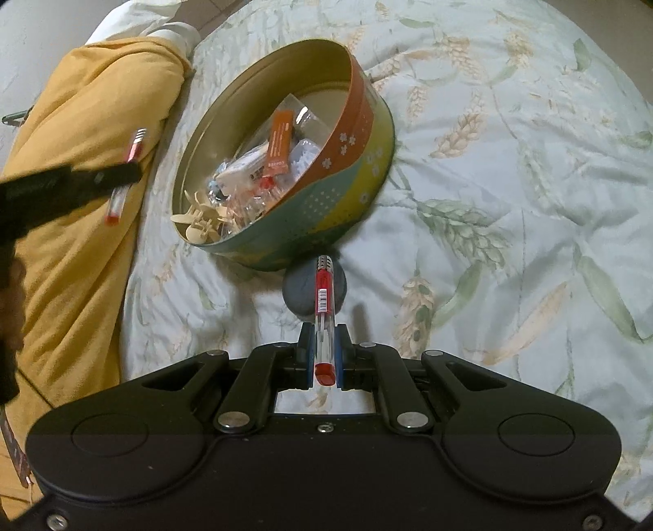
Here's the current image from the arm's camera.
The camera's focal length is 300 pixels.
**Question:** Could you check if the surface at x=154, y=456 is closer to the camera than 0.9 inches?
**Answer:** No

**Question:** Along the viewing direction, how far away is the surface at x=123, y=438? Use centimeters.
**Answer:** 4.4 centimeters

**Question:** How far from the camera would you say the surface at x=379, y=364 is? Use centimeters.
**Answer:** 8.7 centimeters

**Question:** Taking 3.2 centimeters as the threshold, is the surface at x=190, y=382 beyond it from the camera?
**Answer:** Yes

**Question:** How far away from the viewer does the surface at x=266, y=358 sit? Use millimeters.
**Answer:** 90 millimeters

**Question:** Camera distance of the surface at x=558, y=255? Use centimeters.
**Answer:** 13.4 centimeters

